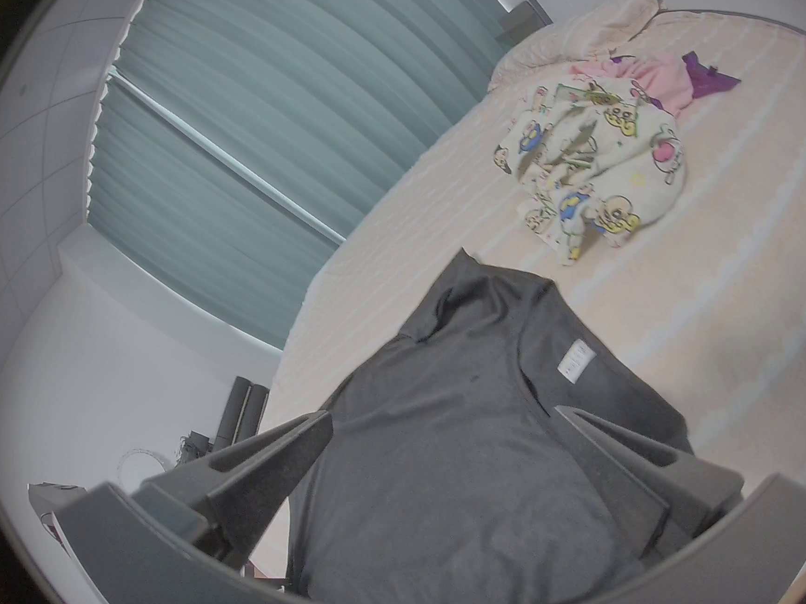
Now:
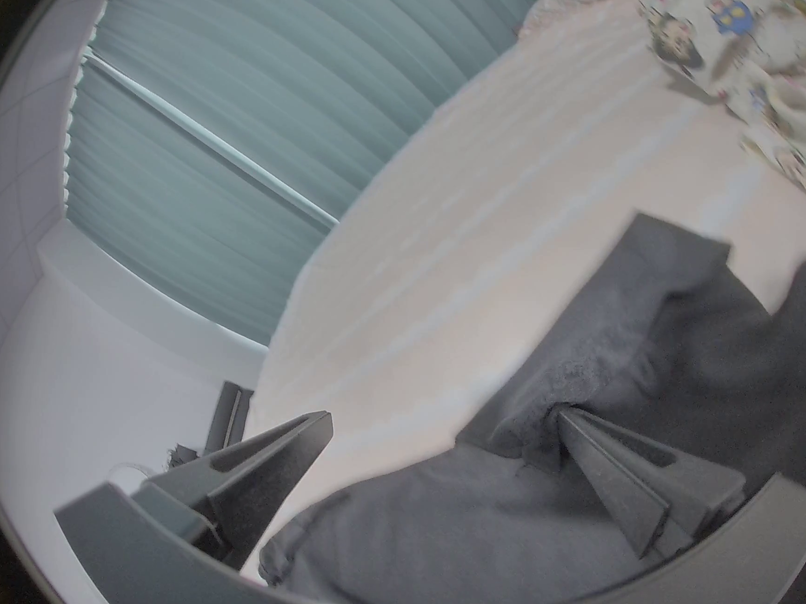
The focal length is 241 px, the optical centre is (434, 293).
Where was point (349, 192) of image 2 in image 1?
[355, 215]
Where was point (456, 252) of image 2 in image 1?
[411, 264]
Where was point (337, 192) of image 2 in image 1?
[345, 214]
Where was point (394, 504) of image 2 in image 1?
[376, 364]
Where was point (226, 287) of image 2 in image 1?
[243, 293]
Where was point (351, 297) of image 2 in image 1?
[359, 291]
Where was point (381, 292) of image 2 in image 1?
[377, 285]
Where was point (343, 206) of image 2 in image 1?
[350, 227]
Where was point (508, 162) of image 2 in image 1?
[439, 217]
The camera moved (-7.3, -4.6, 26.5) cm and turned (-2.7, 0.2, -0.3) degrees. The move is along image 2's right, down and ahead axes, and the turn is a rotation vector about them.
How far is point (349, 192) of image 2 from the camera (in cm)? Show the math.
Same point in image 1: (355, 215)
Lens distortion: too large to triangulate
Depth by eye ≈ 126.6 cm
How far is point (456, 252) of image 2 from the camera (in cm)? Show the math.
Same point in image 1: (411, 264)
Lens distortion: small
Corrected for the turn = (411, 264) rotated by (2.7, -0.2, 0.3) degrees = (410, 252)
Shift in x = 410 − 456 = -46 px
Pixels from centre = 410 − 434 = -24 px
Depth = (focal length × move right − pixels from centre × move ahead) / shift = (241 × (-7.3) − (-24) × 26.5) / (-46) = (-1759.3 − (-636)) / (-46) = -1123.3 / (-46) = 24.4 cm
